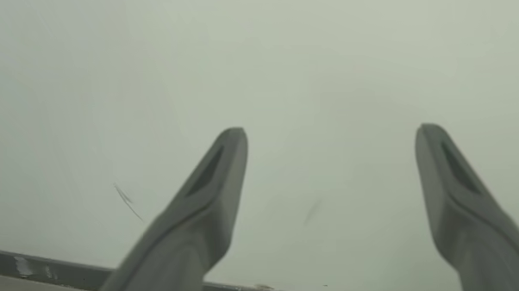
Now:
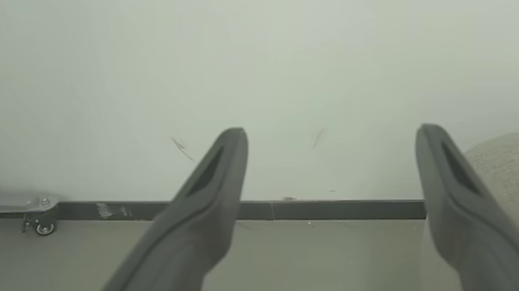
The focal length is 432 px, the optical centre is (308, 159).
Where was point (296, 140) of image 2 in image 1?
[281, 214]
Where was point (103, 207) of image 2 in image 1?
[23, 263]
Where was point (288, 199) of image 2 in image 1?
[262, 288]
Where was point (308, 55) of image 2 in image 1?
[311, 103]
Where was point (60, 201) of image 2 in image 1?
out of view
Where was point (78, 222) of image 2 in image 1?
out of view
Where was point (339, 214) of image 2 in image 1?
out of view
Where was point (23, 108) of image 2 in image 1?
out of view
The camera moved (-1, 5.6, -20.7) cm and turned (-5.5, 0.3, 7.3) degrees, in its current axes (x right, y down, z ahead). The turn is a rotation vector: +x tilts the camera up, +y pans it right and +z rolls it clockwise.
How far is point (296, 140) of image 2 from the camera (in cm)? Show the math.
Match in image 1: (281, 214)
Lens distortion: small
Without the rotation = (281, 214) rotated by (5.5, -0.3, -7.3) degrees = (283, 175)
Shift in y = 175 - 140 = 35 px
Pixels from centre = 175 - 159 = 16 px
Depth = (focal length * move down - pixels from centre * move ahead) / shift = (432 * 5.6 - 16 * (-20.7)) / 35 = (2419.2 - (-331.2)) / 35 = 2750.4 / 35 = 78.6 cm
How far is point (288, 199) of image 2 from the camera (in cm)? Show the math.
Match in image 1: (262, 288)
Lens distortion: small
Without the rotation = (262, 288) rotated by (5.5, -0.3, -7.3) degrees = (275, 249)
Shift in y = 249 - 199 = 50 px
Pixels from centre = 249 - 159 = 90 px
Depth = (focal length * move down - pixels from centre * move ahead) / shift = (432 * 5.6 - 90 * (-20.7)) / 50 = (2419.2 - (-1863)) / 50 = 4282.2 / 50 = 85.6 cm
